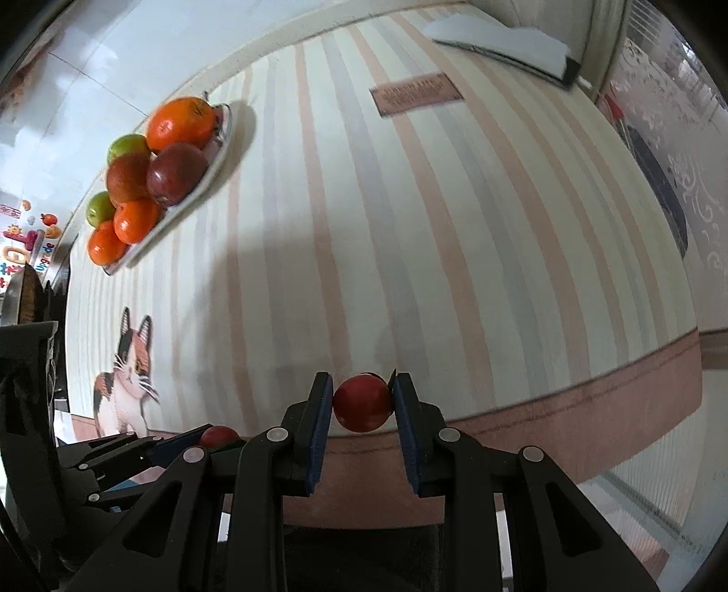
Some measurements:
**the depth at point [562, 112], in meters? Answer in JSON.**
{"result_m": 0.148}

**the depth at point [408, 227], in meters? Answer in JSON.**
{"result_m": 0.174}

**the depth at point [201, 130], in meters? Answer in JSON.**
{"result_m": 0.218}

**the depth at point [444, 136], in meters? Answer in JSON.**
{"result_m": 0.176}

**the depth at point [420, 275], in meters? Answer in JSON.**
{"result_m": 0.168}

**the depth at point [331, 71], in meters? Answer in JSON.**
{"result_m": 0.223}

